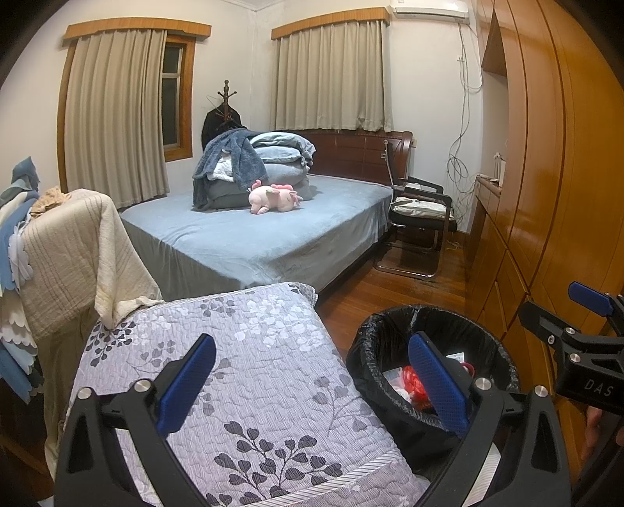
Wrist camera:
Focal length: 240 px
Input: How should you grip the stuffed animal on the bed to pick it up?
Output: Gently, around its soft body
Input: what depth is the blue cover near (265, 234) at
[feet] Digits only.
Output: 3
Input: Point (149, 100) is how far from the camera? [feet] Digits only.
Output: 5
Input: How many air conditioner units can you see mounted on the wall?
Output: There is one air conditioner unit on the wall.
Input: What's the camera depth reading for the black chair near (423, 218)? [feet] Digits only.
Output: 5
Input: For this image, determine the depth of the pink plush toy near (275, 198). [feet] Digits only.
Output: 4
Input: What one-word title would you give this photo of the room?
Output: Bedroom
